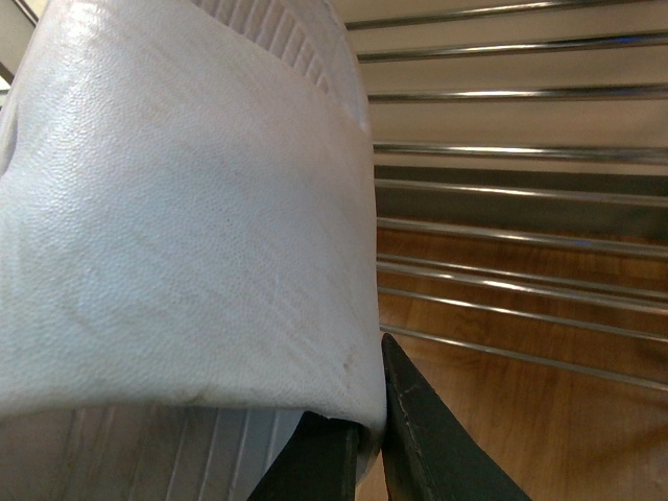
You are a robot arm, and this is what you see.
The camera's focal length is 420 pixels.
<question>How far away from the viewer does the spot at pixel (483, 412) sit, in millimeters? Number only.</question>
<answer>506</answer>
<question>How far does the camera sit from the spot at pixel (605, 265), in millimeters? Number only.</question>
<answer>560</answer>
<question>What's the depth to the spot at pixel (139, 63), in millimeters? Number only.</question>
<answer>67</answer>
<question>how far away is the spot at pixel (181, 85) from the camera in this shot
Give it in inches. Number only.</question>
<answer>2.7</answer>
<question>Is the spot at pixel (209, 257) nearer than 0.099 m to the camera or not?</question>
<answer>yes</answer>
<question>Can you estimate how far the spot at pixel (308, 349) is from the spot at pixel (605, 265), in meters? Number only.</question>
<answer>0.619</answer>
